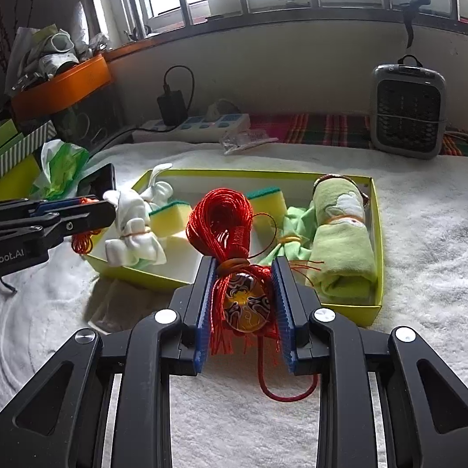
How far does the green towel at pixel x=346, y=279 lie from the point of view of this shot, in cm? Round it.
about 18 cm
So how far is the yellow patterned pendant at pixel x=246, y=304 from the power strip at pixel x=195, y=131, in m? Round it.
about 0.43 m
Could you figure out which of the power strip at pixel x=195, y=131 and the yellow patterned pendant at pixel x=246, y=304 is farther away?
the power strip
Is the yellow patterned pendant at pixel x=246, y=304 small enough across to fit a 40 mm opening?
yep
